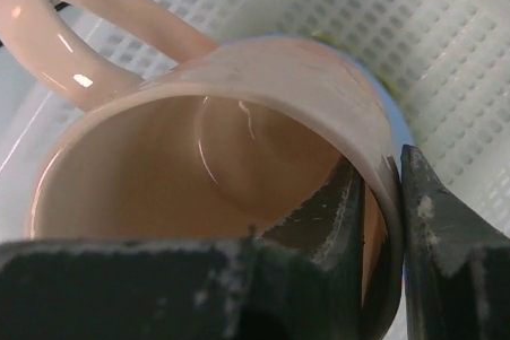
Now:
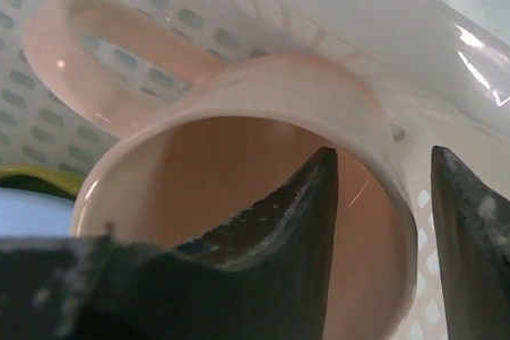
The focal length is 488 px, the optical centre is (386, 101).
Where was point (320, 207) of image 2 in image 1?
on the gripper
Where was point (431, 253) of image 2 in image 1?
out of view
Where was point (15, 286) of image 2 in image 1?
on the gripper
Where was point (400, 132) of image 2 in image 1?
out of view
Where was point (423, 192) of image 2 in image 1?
out of view
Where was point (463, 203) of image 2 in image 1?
on the gripper
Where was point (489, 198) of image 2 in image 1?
on the gripper
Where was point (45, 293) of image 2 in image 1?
on the gripper
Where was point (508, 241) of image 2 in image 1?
on the gripper
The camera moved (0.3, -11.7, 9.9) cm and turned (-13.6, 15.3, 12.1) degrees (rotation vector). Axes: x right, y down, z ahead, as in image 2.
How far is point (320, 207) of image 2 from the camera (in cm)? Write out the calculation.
In image 1: it moves with the camera, so can't triangulate
Estimated depth ≈ 10.8 cm
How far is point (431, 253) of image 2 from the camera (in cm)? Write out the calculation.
In image 1: out of view, so can't triangulate
Estimated depth ≈ 23.3 cm
